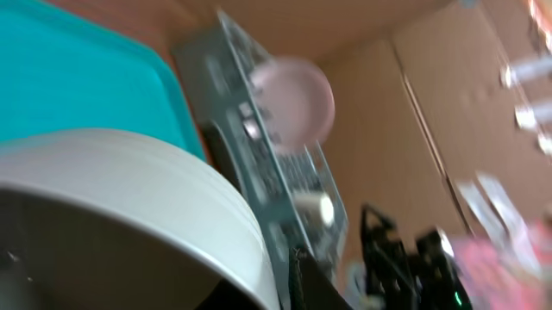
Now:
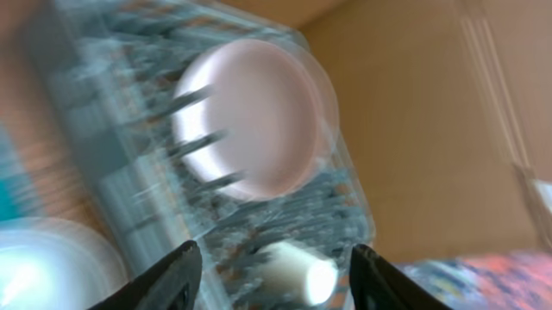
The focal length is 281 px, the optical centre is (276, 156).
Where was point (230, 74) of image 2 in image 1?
[277, 81]
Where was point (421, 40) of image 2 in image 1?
[375, 88]
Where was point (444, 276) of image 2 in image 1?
hidden
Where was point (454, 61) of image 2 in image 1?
[397, 102]
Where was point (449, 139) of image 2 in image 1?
[399, 155]
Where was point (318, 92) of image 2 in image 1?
[327, 94]
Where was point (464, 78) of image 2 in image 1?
[405, 113]
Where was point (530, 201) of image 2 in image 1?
[455, 197]
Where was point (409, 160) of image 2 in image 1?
[372, 172]
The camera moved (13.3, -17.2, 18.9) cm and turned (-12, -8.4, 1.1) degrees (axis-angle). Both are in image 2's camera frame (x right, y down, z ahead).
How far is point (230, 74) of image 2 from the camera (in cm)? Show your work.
Match in image 1: (277, 81)
Lens distortion: small
With the camera's turn undone = (277, 81) rotated by (12, 8.4, -1.1) degrees = (318, 11)
Disparity in x = 318 − 230 = 88 px
Pixels from centre = 318 − 276 = 42 px
Depth = (focal length × move right − pixels from centre × move ahead) ÷ disparity = (281 × 13.3 − 42 × 18.9) ÷ 88 = (3737.3 − 793.8) ÷ 88 = 2943.5 ÷ 88 = 33.4 cm
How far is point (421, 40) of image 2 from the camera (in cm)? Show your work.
Match in image 1: (375, 88)
Lens distortion: small
With the camera's turn undone = (375, 88) rotated by (12, 8.4, -1.1) degrees = (433, 11)
Disparity in y = 11 − 40 = -29 px
Pixels from centre = 11 − 156 = -145 px
Depth = (focal length × move down − pixels from centre × move ahead) ÷ disparity = (281 × (-17.2) − (-145) × 18.9) ÷ (-29) = (-4833.2 − (-2740.5)) ÷ (-29) = -2092.7 ÷ (-29) = 72.2 cm
